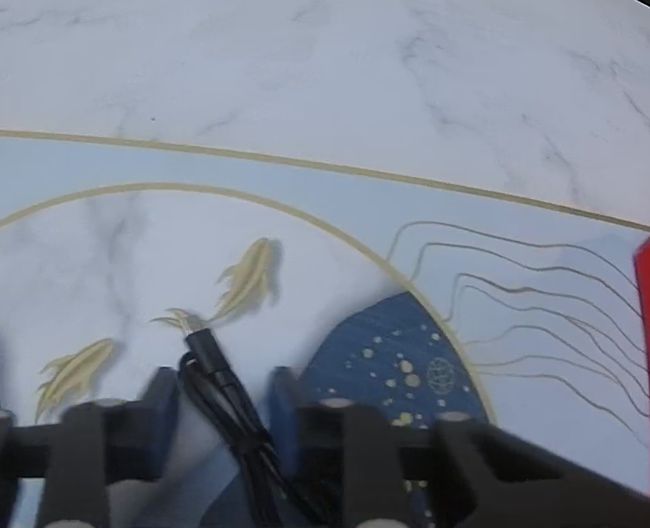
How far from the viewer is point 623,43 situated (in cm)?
31.9

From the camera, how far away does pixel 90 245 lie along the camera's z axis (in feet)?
0.576

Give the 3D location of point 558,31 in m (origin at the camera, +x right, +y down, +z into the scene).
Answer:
(0.161, -0.150, 0.304)

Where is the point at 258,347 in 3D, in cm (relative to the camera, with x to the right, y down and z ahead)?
(-2.1, 2.7, 16.8)

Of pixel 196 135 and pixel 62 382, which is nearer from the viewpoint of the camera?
pixel 62 382

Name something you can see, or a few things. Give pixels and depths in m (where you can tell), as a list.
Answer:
- black cable [231, 413]
- table [239, 21]: 0.251 m

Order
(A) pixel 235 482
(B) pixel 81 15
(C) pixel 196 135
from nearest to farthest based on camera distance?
(A) pixel 235 482, (C) pixel 196 135, (B) pixel 81 15

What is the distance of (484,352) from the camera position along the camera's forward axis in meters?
0.181

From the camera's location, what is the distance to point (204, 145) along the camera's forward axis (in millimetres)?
206

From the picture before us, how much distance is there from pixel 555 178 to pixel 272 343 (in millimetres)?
154

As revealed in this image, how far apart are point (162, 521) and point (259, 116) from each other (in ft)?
0.531

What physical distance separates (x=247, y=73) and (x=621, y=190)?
0.632 feet

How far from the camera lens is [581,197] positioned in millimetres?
229

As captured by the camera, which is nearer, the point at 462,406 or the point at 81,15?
the point at 462,406

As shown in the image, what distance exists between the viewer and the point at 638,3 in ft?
1.208

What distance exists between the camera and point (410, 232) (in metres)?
0.201

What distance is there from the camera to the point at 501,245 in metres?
0.206

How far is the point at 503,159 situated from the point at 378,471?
0.186m
